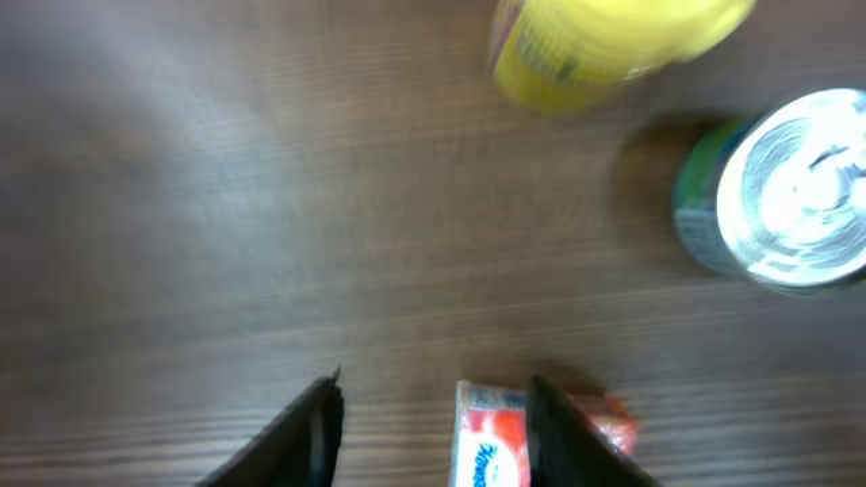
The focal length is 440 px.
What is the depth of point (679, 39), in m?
0.107
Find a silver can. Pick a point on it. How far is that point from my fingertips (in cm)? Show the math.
Where the fingertips would meet: at (429, 400), depth ≈ 9.5 cm
Silver can: at (786, 229), depth ≈ 16.1 cm
Ahead = object depth - fingertip depth = 16.1 - 9.5 = 6.6 cm
Right of the fingertips ≈ 13.2 cm
Down from the fingertips ≈ -3.9 cm
Straight-line distance = √(ahead² + right² + down²) = √(6.6² + 13.2² + (-3.9)²) = 15.3 cm
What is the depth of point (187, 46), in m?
0.190
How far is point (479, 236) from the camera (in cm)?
19.6
